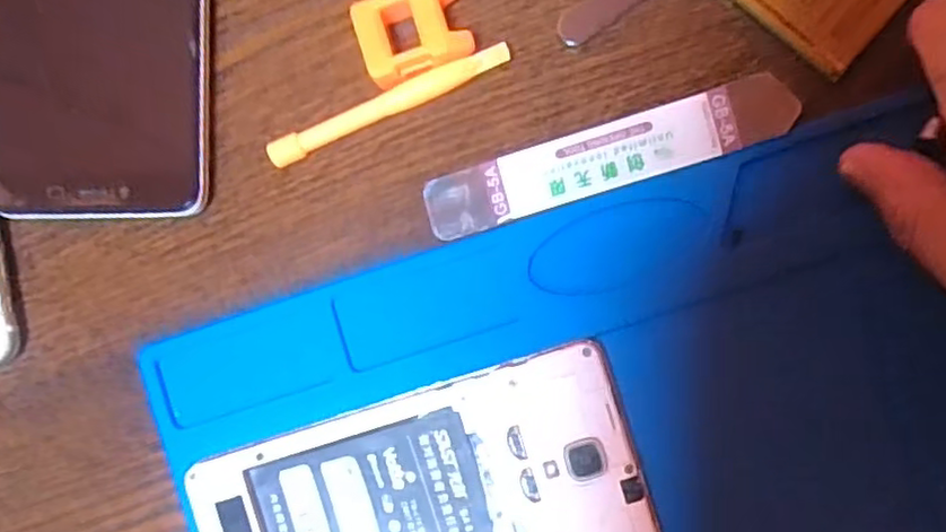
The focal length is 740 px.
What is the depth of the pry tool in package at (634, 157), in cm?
23.3
